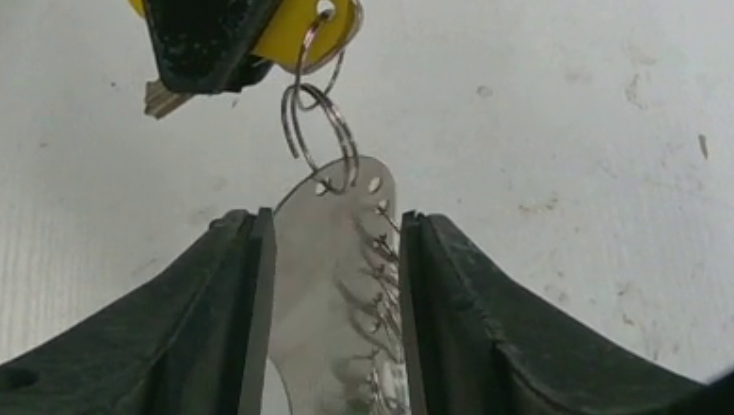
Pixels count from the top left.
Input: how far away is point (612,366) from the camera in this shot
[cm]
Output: 7.9 centimeters
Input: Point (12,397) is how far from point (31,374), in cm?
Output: 1.1 centimeters
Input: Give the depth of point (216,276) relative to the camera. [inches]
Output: 4.2 inches
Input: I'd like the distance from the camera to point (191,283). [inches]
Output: 4.1 inches
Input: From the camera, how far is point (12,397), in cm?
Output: 6.5 centimeters
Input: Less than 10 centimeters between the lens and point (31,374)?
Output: yes
